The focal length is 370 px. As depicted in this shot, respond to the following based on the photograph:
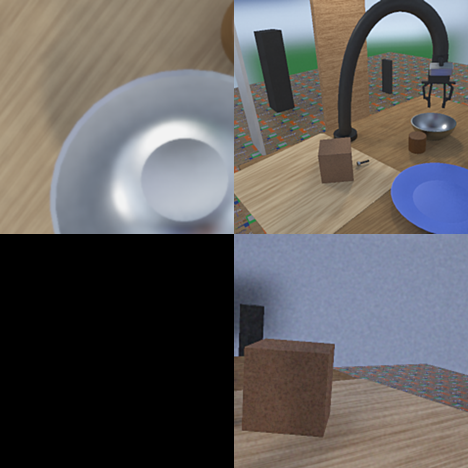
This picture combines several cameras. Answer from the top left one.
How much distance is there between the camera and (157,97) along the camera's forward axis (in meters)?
0.228

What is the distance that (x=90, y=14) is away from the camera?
0.255 m

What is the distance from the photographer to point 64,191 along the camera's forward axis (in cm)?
22.2

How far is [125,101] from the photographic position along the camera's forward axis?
21.9 centimetres

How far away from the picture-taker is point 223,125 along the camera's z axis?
0.240 m

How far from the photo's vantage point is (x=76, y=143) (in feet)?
0.704

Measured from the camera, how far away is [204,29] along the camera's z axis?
24.5 cm
